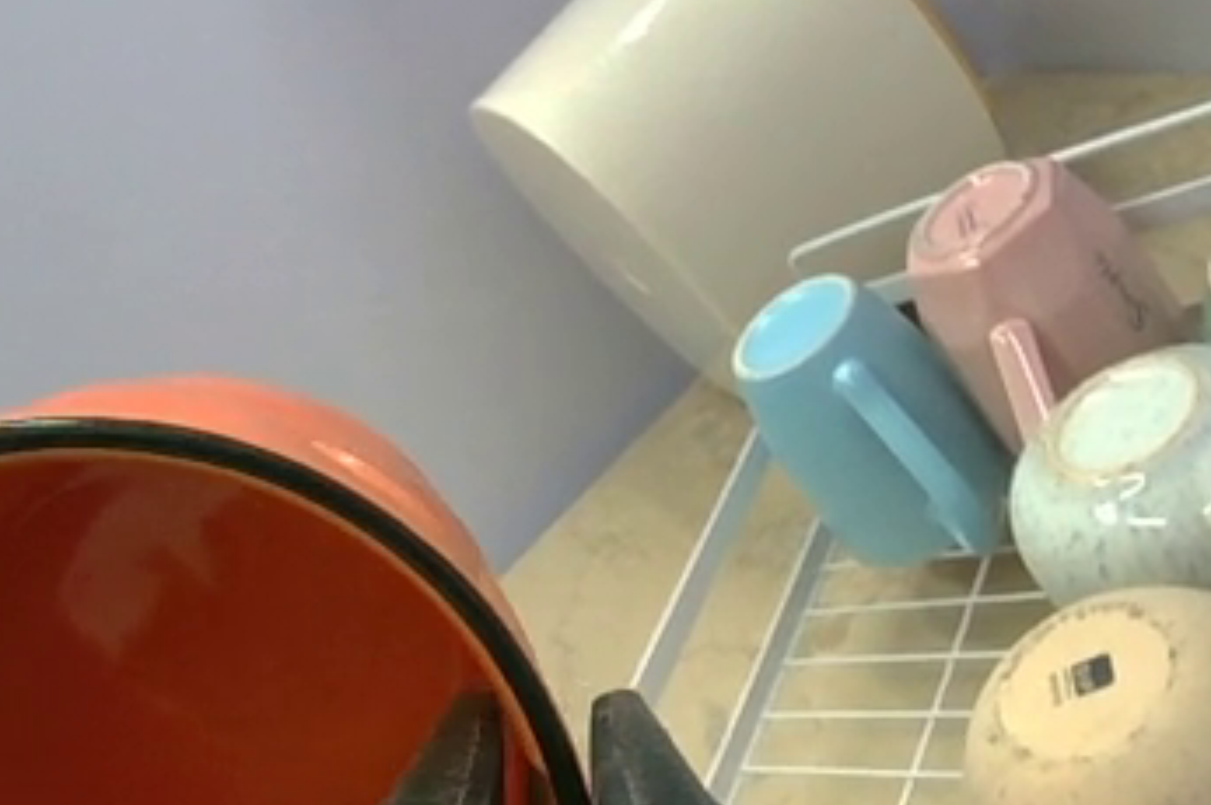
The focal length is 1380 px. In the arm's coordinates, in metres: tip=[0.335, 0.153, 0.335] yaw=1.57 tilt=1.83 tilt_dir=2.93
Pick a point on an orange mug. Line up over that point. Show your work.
Orange mug: pixel (50, 684)
Going straight down, the gripper lands at: (548, 710)
Gap right in the picture ≈ -0.061 m
Gap up in the picture ≈ 0.026 m
Picture right, in the arm's axes = (cos(yaw), sin(yaw)) = (cos(1.57), sin(1.57)) = (0.001, 1.000)
Picture up, in the arm's axes = (-sin(yaw), cos(yaw)) = (-1.000, 0.001)
Move = gap right × picture right + gap up × picture up = -0.061 × (0.001, 1.000) + 0.026 × (-1.000, 0.001) = (-0.026, -0.061) m
Target = tip + move = (0.335, 0.153) + (-0.026, -0.061) = (0.309, 0.092) m
Distance to move = √((-0.026)² + (-0.061)²) = 0.066 m
Lined up before the move (within 0.02 m)? 0.066 ≥ 0.02, so no
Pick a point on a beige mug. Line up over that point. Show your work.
Beige mug: pixel (1153, 736)
Going straight down, the gripper lands at: (548, 710)
Gap right in the picture ≈ 0.037 m
Gap up in the picture ≈ 0.135 m
Picture right, in the arm's axes = (cos(yaw), sin(yaw)) = (cos(1.57), sin(1.57)) = (0.001, 1.000)
Picture up, in the arm's axes = (-sin(yaw), cos(yaw)) = (-1.000, 0.001)
Move = gap right × picture right + gap up × picture up = 0.037 × (0.001, 1.000) + 0.135 × (-1.000, 0.001) = (-0.135, 0.037) m
Target = tip + move = (0.335, 0.153) + (-0.135, 0.037) = (0.200, 0.190) m
Distance to move = √((-0.135)² + 0.037²) = 0.140 m
Lined up before the move (within 0.02 m)? 0.140 ≥ 0.02, so no
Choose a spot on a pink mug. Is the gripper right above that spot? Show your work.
Pink mug: pixel (1037, 292)
Going straight down, the gripper lands at: (548, 710)
Gap right in the picture ≈ 0.078 m
Gap up in the picture ≈ 0.335 m
Picture right, in the arm's axes = (cos(yaw), sin(yaw)) = (cos(1.57), sin(1.57)) = (0.001, 1.000)
Picture up, in the arm's axes = (-sin(yaw), cos(yaw)) = (-1.000, 0.001)
Move = gap right × picture right + gap up × picture up = 0.078 × (0.001, 1.000) + 0.335 × (-1.000, 0.001) = (-0.335, 0.078) m
Target = tip + move = (0.335, 0.153) + (-0.335, 0.078) = (0.000, 0.231) m
Distance to move = √((-0.335)² + 0.078²) = 0.344 m
Lined up (within 0.02 m)? 0.344 ≥ 0.02, so no
